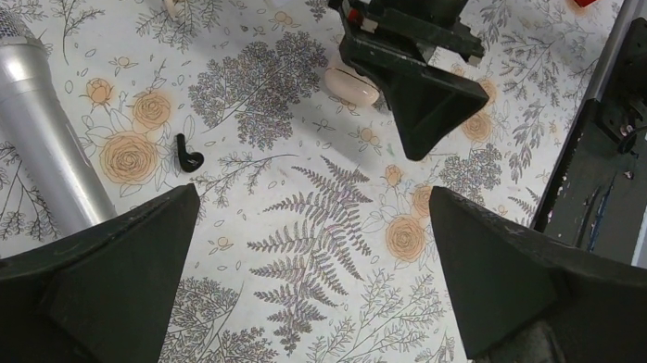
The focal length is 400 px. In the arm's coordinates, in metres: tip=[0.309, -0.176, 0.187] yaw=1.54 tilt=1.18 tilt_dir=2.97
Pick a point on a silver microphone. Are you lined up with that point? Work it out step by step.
Silver microphone: at (2, 57)
Where the gripper would land if it went straight down: (240, 229)
Gap right in the picture ≈ -0.158 m
Gap up in the picture ≈ 0.094 m
Picture right, in the arm's axes = (cos(yaw), sin(yaw)) = (cos(1.54), sin(1.54)) = (0.031, 1.000)
Picture up, in the arm's axes = (-sin(yaw), cos(yaw)) = (-1.000, 0.031)
Move = gap right × picture right + gap up × picture up = -0.158 × (0.031, 1.000) + 0.094 × (-1.000, 0.031) = (-0.099, -0.155) m
New position = tip + move = (0.309, -0.176) + (-0.099, -0.155) = (0.210, -0.331) m
Distance to move = √((-0.099)² + (-0.155)²) = 0.184 m
Lined up (within 0.02 m)? 0.184 ≥ 0.02, so no
